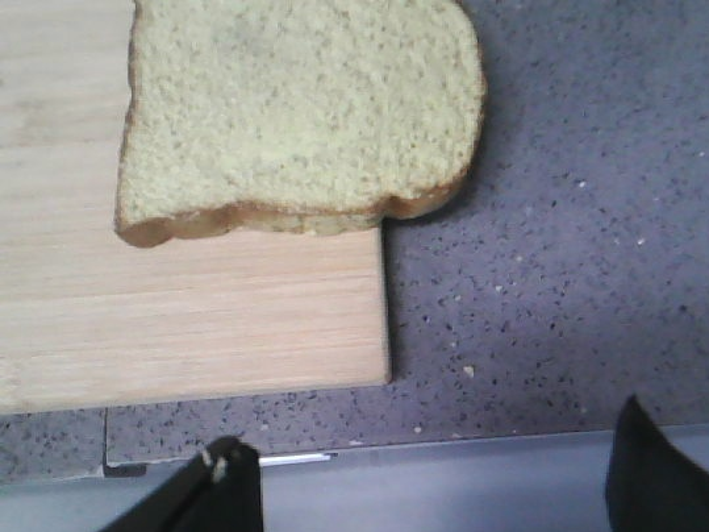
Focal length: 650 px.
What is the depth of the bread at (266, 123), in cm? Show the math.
True size ~ 13.8 cm
Opposite edges: (126, 123), (480, 123)
Size in the image = 480 - 126 = 354 px
Depth = focal length * true size / size in the image = 650 * 13.8 / 354 = 25.3 cm
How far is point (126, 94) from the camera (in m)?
0.280
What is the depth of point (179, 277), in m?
0.255
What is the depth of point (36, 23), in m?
0.289
